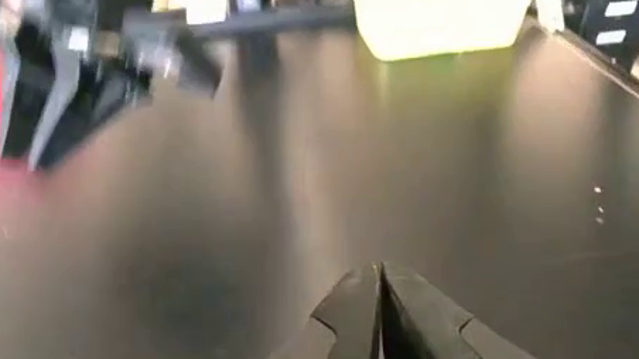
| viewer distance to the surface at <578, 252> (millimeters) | 280 |
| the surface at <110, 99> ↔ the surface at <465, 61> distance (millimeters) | 370 |
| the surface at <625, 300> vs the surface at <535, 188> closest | surface at <625, 300> |
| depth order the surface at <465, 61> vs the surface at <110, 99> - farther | surface at <465, 61> |
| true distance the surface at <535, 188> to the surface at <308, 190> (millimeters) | 168 |
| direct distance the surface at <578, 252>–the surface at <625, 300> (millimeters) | 40 |
